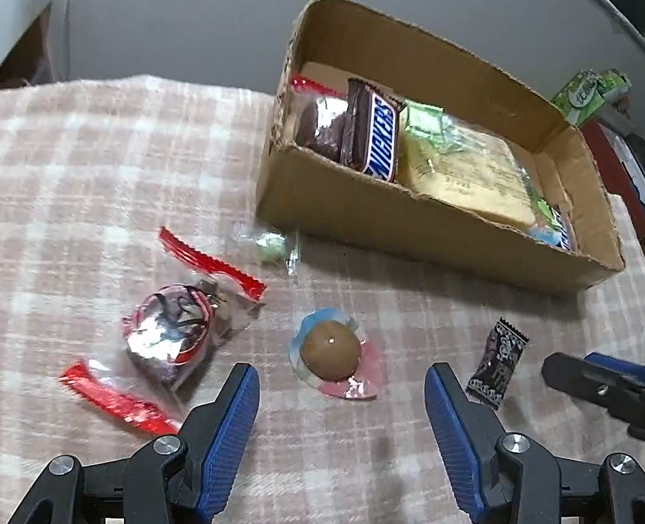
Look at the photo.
**Question:** Q: distance between the round brown sweet located at [329, 351] and the pale green sweet located at [269, 246], in m? Answer in JSON.
**Answer:** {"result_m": 0.059}

**Question:** Any idea how far the spot at [222, 368] is from the spot at [444, 12], in m? Answer in JSON.
**Answer:** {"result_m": 0.707}

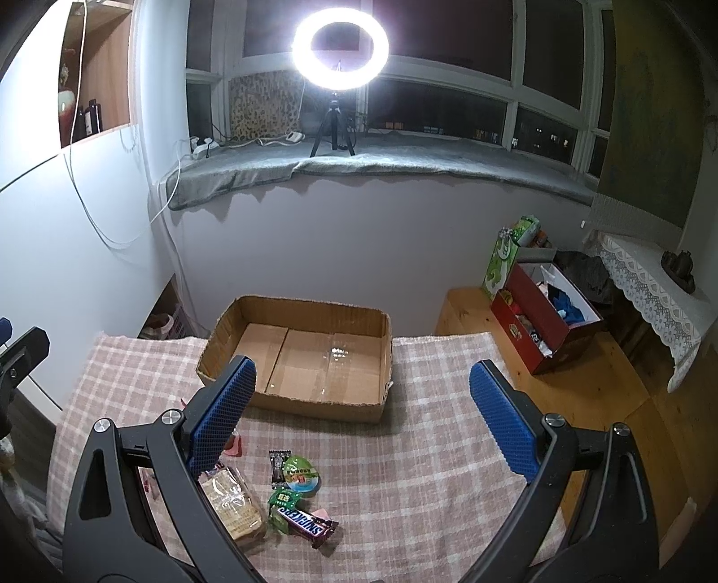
**Question:** Q: distance between the tripod located at [335, 119] and the shallow cardboard box located at [314, 354], in m? Answer in JSON.
**Answer:** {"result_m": 0.657}

**Question:** Any idea how far the red box located at [545, 322] is from the spot at [385, 358], in m? Answer in JSON.
**Answer:** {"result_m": 0.546}

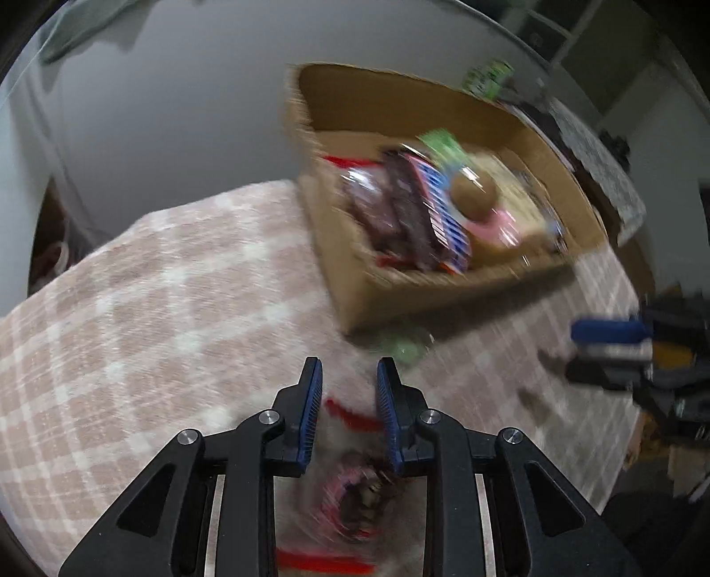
**Question:** Q: distance between the tabletop located at [169, 311] and the spot at [360, 137], in m? Answer in JSON.
**Answer:** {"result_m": 0.186}

**Question:** Any idea how far the spot at [555, 202] is from the spot at [234, 152], in m? Answer in JSON.
**Answer:** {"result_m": 0.629}

